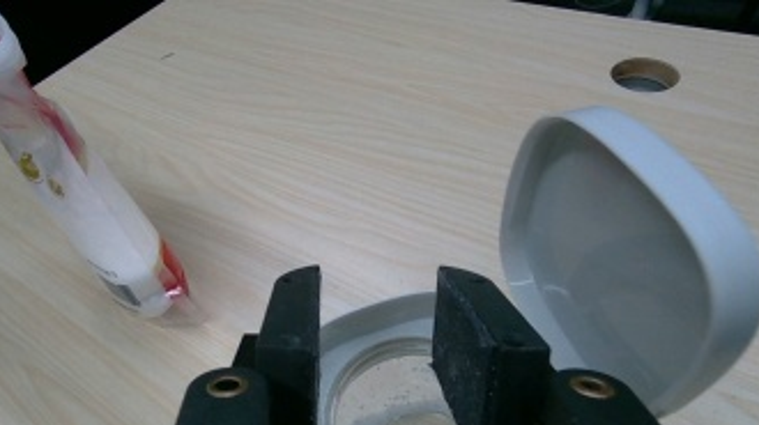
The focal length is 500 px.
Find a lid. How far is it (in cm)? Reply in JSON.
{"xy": [631, 260], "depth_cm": 12.1}
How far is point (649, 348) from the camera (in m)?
0.120
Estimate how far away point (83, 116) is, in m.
0.488
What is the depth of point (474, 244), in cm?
32.3
